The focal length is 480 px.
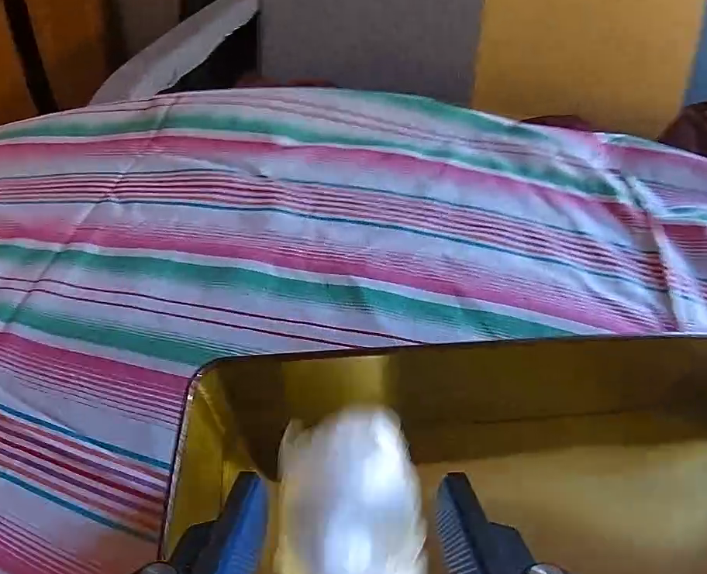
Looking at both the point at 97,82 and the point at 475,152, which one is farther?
the point at 97,82

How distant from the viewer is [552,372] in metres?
0.15

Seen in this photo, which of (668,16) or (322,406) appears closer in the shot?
(322,406)

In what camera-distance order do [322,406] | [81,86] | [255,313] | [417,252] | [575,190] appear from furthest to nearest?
[81,86]
[575,190]
[417,252]
[255,313]
[322,406]

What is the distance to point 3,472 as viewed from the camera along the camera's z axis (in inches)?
6.26

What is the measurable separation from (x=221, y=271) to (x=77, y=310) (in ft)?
0.26

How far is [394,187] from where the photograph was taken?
0.910 feet

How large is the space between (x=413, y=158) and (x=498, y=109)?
0.56 metres

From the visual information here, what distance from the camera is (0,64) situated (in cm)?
67.1

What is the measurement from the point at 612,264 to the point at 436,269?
104mm

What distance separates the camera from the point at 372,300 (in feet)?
0.72

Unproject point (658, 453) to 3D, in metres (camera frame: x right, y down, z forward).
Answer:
(0.131, 0.066, 0.164)

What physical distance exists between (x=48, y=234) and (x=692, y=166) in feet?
1.70

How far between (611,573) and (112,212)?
320 millimetres

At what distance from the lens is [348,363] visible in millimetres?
141

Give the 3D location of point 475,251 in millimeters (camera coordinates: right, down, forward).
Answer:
(63, -20, 243)

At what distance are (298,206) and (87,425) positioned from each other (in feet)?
0.52

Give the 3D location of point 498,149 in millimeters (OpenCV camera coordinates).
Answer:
(98, -97, 310)

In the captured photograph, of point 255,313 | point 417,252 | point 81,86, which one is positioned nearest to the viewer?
point 255,313

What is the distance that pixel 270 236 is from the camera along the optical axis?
0.818 feet

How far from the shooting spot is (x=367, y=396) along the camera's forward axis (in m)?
0.15

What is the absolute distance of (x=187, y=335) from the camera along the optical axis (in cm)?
20.8

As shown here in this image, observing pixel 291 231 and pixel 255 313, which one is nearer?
pixel 255 313
